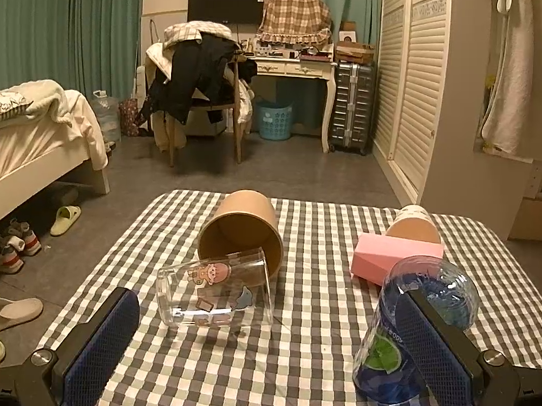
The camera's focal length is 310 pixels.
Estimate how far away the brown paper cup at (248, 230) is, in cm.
31.4
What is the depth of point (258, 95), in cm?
265.3
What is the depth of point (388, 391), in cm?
19.2
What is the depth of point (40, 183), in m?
1.07
